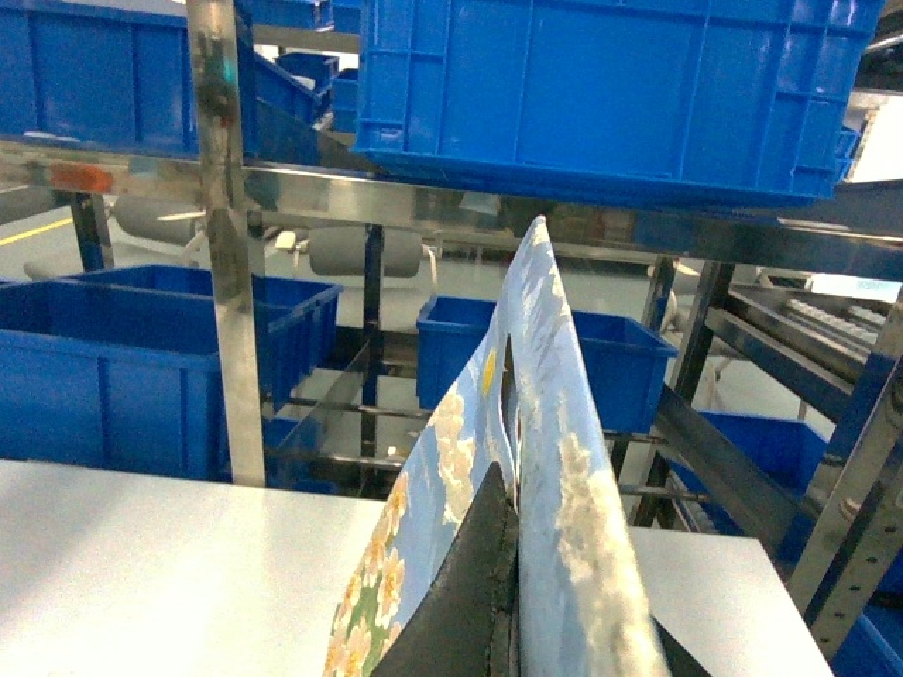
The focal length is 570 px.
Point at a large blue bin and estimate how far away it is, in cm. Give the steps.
Position in the image: (631, 102)
Edge pixels: (361, 102), (845, 102)
Apparent span = 845 − 361 = 484 px
True span ≈ 39.1 cm
Depth = focal length × true span ÷ apparent span = 570 × 39.1 ÷ 484 = 46.0 cm
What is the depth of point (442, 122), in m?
0.463
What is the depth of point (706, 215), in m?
0.478
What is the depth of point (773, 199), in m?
0.472
